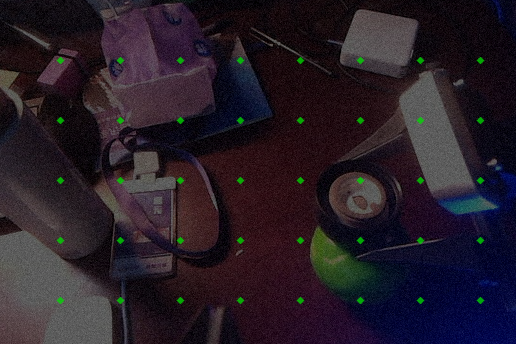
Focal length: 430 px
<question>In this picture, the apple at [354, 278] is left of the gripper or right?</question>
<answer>Right, as far as I can tell.</answer>
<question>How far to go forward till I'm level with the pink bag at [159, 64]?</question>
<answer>The pink bag at [159, 64] is 351 millimeters ahead.</answer>
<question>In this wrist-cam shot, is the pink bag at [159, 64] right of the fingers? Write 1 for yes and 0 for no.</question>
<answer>0</answer>
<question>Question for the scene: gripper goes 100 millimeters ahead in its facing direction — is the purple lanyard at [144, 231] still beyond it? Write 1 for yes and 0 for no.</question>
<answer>1</answer>
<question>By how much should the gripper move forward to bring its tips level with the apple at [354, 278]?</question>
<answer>Around 172 millimeters to go.</answer>
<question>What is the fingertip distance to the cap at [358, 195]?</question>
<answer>That's about 241 millimeters.</answer>
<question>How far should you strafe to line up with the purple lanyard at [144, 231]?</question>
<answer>Looks like 103 millimeters to the left.</answer>
